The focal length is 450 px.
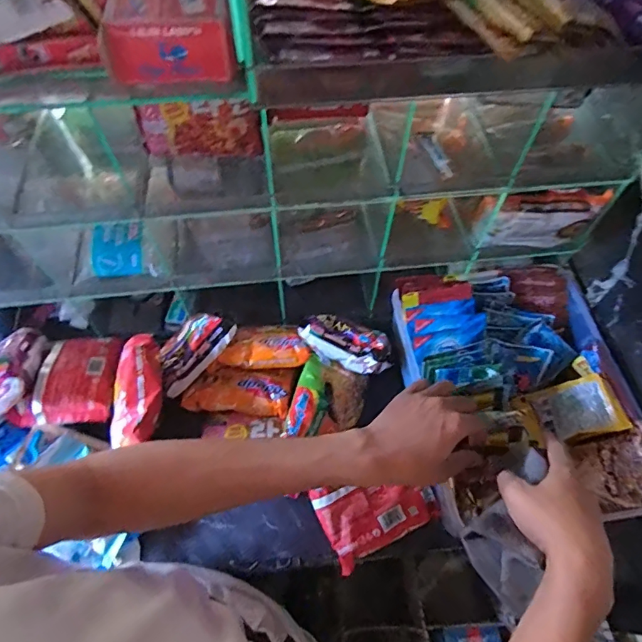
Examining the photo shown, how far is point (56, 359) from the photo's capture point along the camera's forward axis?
0.573 meters

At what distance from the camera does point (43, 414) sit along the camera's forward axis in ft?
1.783

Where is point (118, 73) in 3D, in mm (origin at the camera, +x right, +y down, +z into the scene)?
(-155, -190, 346)

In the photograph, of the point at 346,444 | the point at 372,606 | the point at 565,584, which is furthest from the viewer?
the point at 372,606

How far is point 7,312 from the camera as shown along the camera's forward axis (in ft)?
2.136

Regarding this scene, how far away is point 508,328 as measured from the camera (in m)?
0.606

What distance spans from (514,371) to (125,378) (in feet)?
1.598

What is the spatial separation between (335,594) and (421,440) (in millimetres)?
384

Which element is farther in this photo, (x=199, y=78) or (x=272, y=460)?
(x=272, y=460)

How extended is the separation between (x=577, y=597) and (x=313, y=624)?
44.8 centimetres

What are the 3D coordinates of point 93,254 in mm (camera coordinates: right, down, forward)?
(-288, -84, 571)

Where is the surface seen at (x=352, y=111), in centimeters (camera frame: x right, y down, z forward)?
(3.7, -24.5, 52.9)

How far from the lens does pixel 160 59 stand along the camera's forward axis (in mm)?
336

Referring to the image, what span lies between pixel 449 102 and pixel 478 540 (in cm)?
54.4

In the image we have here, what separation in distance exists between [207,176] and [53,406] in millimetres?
335

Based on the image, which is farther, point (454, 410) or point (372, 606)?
point (372, 606)

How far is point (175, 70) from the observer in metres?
0.346

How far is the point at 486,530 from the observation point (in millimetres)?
413

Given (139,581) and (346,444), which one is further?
(346,444)

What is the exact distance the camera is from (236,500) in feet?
1.324

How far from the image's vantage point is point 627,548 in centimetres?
52.8

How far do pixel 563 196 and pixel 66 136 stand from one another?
0.619 meters

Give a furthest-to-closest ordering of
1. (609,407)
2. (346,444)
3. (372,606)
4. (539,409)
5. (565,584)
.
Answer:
(372,606), (539,409), (609,407), (346,444), (565,584)
